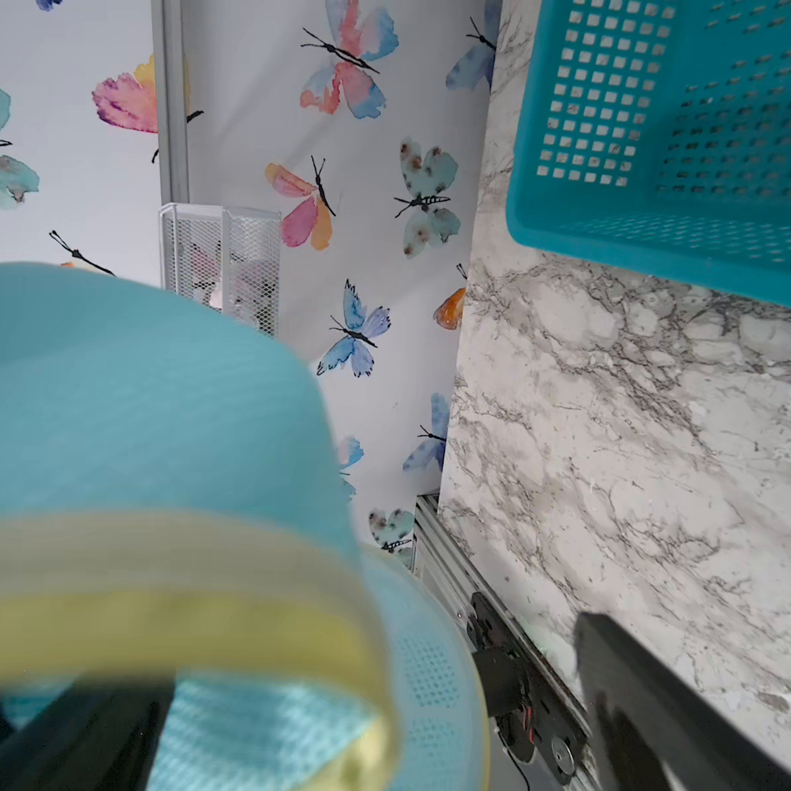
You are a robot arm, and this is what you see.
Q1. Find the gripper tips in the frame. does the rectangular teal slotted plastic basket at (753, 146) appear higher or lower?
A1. higher

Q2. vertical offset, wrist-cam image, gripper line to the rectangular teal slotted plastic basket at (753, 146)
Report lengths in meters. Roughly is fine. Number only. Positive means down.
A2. -0.09

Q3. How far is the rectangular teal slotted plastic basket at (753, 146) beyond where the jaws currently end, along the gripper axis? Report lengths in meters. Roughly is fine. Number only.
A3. 0.26

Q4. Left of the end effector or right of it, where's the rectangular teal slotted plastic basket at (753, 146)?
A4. right

